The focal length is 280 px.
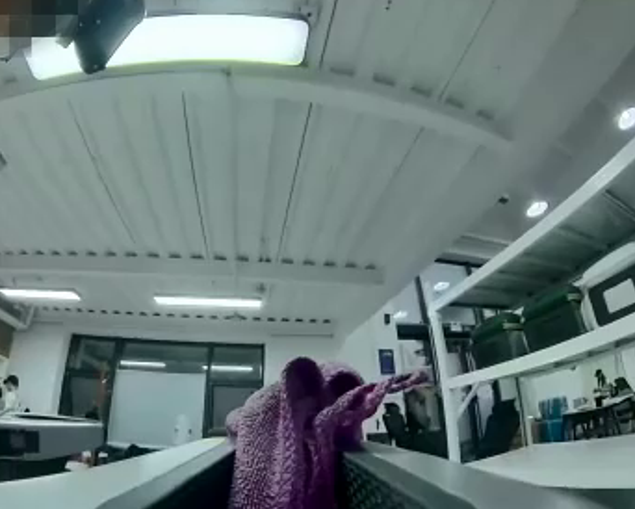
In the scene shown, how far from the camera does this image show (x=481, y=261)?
22.900ft

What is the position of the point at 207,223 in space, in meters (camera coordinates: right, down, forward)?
(-0.964, -0.289, 2.367)

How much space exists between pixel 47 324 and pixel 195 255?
3639 mm

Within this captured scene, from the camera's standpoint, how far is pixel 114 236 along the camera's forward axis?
233.0 cm

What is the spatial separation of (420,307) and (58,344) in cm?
699.4

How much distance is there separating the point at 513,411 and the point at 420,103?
2.829m

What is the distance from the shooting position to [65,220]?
6.645 feet

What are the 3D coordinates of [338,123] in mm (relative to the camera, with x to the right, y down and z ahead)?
(139, -811, 1706)

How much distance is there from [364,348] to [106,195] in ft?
14.227

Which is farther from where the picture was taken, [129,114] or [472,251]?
[472,251]

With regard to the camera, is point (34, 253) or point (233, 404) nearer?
point (34, 253)

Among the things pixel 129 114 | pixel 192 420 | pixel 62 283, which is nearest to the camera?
pixel 129 114

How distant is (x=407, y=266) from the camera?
9.020 feet

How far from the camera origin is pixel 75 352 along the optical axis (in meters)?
3.627

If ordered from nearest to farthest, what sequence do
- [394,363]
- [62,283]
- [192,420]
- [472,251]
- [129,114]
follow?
1. [129,114]
2. [62,283]
3. [192,420]
4. [394,363]
5. [472,251]

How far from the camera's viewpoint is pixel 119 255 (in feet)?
8.441

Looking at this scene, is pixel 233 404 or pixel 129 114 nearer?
pixel 129 114

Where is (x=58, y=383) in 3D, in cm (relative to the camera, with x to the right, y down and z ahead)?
(-419.6, 195.2, 310.9)

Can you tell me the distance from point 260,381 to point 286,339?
84.4 centimetres

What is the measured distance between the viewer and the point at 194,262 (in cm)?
274.5

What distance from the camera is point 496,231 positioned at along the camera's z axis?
6.112m

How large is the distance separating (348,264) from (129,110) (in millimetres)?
2449

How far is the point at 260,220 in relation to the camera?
2405 millimetres
